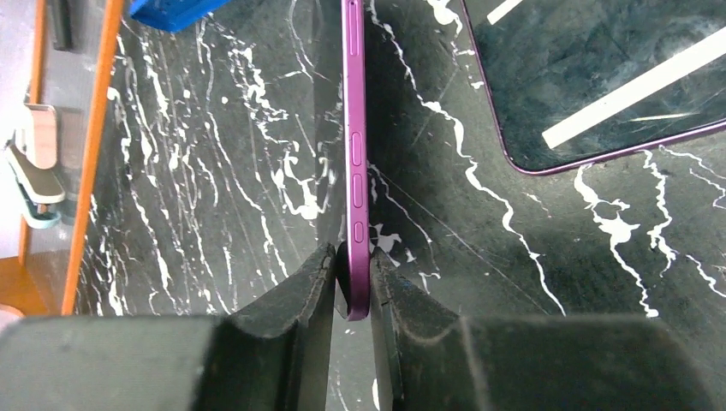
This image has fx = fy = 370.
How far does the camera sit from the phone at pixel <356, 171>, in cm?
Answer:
12.5 cm
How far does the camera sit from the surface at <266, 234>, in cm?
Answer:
23.6 cm
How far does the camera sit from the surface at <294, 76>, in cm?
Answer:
21.0 cm
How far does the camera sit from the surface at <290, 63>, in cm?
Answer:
21.1 cm
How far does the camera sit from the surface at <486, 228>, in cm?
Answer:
15.3 cm
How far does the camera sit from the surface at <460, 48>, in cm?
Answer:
15.3 cm
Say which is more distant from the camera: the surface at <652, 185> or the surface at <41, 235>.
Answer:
the surface at <41, 235>
